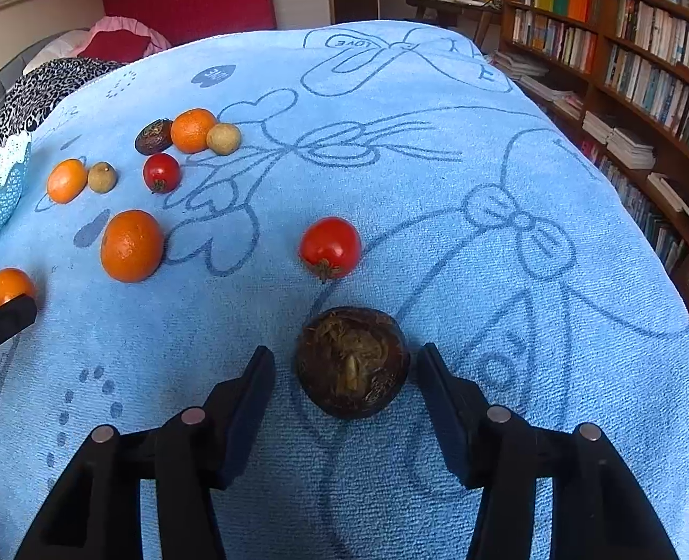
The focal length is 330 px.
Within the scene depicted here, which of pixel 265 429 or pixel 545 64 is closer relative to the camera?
pixel 265 429

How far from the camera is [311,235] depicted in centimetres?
13.8

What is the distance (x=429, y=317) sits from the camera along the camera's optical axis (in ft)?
0.44

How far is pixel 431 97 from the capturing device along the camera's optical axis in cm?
25.7

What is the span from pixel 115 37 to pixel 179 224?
226.6 cm

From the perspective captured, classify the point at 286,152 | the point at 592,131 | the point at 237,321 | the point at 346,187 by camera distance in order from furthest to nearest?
the point at 592,131
the point at 286,152
the point at 346,187
the point at 237,321

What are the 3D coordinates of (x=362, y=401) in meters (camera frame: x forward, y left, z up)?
(0.099, -0.006, -0.039)

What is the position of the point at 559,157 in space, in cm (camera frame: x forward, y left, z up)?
(19.9, -16.7, 9.3)

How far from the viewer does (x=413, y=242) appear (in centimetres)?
15.8

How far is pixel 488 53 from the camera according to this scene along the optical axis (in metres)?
1.61

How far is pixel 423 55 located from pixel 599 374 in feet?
1.16

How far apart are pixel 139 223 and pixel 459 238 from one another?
0.16 m

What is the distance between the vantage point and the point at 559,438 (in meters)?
0.06

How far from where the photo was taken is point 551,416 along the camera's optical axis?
0.326 ft

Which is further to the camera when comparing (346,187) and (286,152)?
(286,152)

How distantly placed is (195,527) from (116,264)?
0.14 metres

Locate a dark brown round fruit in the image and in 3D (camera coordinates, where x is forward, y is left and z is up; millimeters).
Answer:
(352,361), at (99, -2, -25)

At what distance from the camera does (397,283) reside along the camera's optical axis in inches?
5.66

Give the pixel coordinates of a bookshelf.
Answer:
(667, 78)
